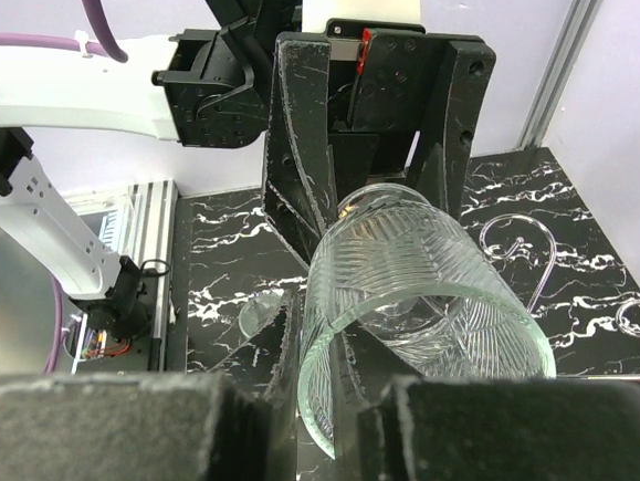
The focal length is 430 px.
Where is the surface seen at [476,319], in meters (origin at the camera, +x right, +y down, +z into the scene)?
(0.051, 0.026, 0.140)

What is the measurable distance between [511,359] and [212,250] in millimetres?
679

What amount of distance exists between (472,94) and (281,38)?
93 mm

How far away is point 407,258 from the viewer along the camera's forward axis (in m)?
0.12

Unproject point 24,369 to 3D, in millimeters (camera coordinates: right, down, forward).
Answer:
(-444, 195, 645)

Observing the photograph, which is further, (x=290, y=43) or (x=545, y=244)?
(x=545, y=244)

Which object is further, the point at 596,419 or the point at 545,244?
the point at 545,244

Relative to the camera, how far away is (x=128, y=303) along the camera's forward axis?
592 millimetres

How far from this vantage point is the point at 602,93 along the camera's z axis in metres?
0.68

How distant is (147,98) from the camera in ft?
0.97

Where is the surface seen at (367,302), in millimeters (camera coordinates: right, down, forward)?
(11, 15, 103)

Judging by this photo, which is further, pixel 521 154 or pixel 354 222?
pixel 521 154

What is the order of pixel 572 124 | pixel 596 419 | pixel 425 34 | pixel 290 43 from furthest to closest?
1. pixel 572 124
2. pixel 425 34
3. pixel 290 43
4. pixel 596 419

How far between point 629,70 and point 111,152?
2.794 ft

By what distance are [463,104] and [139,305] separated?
582mm

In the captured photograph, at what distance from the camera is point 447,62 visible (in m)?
0.20

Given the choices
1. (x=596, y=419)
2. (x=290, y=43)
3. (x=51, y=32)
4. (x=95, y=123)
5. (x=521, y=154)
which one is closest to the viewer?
(x=596, y=419)

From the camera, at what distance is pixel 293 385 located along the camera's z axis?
0.302 ft

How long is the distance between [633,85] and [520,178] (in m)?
0.23

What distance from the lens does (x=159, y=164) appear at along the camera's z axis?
0.83 meters

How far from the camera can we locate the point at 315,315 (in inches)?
4.52

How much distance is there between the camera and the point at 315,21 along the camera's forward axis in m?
0.20

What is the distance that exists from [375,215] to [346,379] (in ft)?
0.28
